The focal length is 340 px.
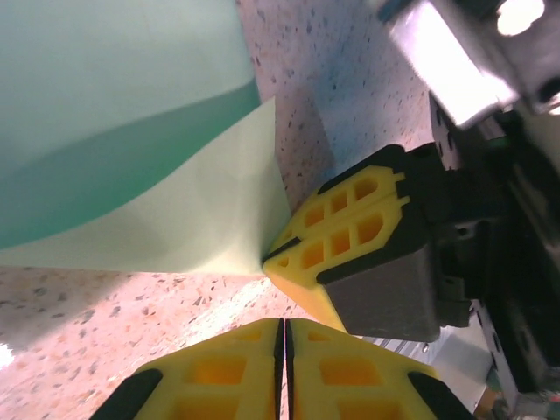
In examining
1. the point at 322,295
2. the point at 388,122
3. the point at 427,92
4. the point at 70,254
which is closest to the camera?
the point at 70,254

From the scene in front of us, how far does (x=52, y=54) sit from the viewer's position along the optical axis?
0.077 m

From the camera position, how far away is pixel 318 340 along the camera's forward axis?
0.246 feet

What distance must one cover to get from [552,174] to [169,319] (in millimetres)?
126

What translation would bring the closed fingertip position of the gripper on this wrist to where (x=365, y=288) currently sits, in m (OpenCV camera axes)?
(0.026, -0.009, 0.015)

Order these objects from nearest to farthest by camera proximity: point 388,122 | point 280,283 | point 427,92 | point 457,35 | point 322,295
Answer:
point 457,35 < point 322,295 < point 280,283 < point 388,122 < point 427,92

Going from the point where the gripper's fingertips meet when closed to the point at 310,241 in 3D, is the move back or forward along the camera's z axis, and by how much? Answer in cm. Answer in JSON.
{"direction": "forward", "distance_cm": 3.5}

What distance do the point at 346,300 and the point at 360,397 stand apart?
0.058 meters

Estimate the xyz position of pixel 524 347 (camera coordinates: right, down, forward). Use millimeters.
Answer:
(69, 39, 94)

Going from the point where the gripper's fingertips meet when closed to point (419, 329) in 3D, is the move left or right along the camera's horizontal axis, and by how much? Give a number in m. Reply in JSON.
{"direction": "right", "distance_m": 0.049}

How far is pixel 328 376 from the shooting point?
0.068 m

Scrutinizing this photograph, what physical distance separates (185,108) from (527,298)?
11.3cm

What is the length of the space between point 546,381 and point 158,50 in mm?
135

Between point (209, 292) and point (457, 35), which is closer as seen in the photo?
point (457, 35)

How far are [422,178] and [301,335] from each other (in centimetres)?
6.5

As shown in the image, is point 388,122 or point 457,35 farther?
point 388,122

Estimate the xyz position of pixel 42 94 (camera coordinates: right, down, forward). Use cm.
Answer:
(-5.5, -2.7, 7.8)

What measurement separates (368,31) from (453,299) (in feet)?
0.390

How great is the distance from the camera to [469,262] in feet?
0.353

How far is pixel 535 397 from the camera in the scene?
94mm

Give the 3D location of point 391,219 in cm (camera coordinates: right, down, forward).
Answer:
(3.5, 0.3, 10.7)

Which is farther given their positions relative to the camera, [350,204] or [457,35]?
[350,204]

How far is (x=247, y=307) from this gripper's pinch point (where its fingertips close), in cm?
5.5

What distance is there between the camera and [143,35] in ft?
0.293

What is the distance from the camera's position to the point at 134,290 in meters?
0.107

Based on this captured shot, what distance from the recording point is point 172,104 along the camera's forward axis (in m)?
0.100

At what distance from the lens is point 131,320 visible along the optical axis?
0.109 m
